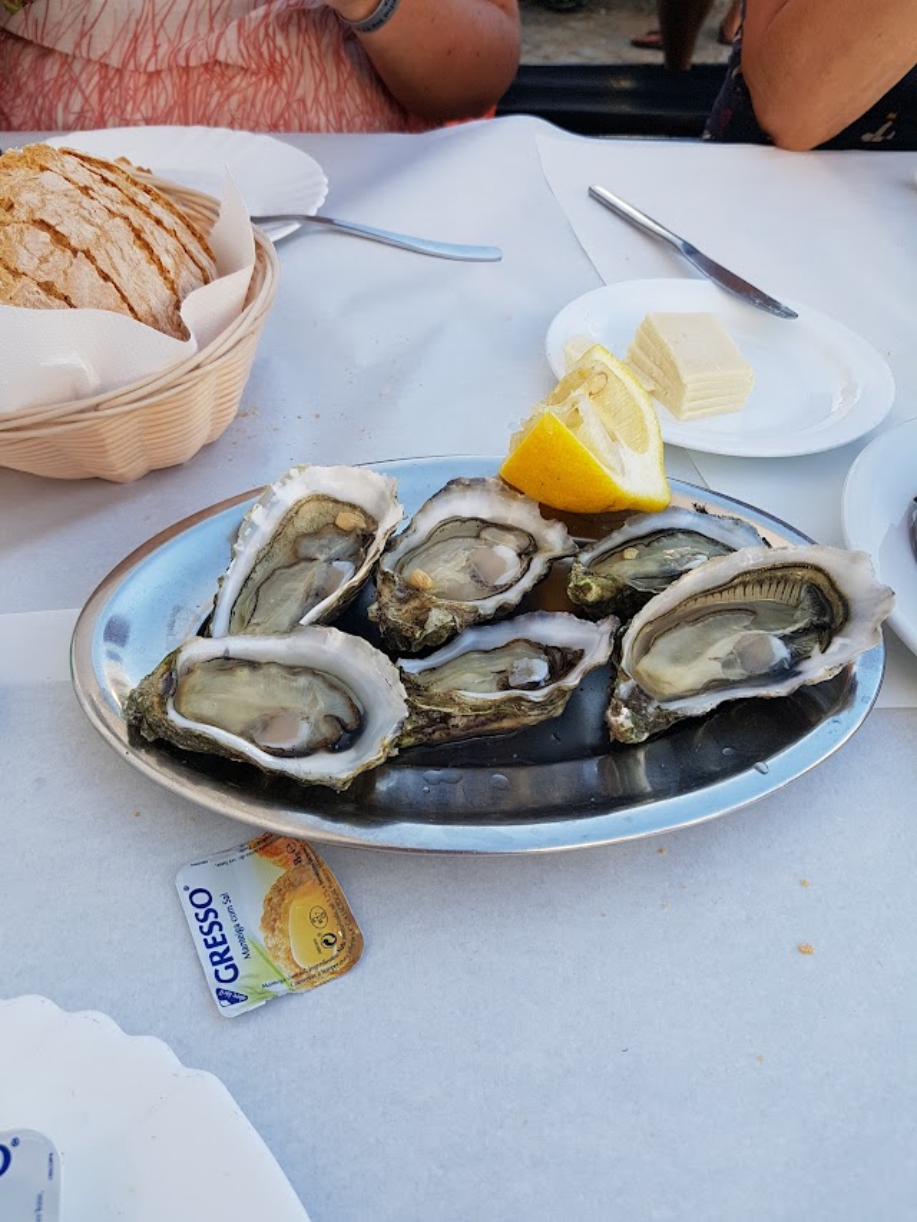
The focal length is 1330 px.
What's the z-distance of the fork from the camera in cm? Round it. Reply in plain English. It's about 74 centimeters away.
If I drew a straight line from the fork at pixel (x=383, y=238) to the table knife at pixel (x=694, y=255), how long would it be in cm? Round it. Reply in plain English. Roughly 17 centimeters.
What depth would a depth sensor at the camera report for the stainless steel serving plate at pixel (x=479, y=772) in cm? Round it. Reply in plain English. 44 centimeters from the camera.
How far off is the white ceramic plate at pixel (x=778, y=351) from whoever took this picture in cm? Round it. Reply in plain English. About 66 centimeters from the camera.
For the table knife and the open oyster shell at pixel (x=744, y=633), whose distance to the camera is larger? Reply in plain English. That's the table knife.
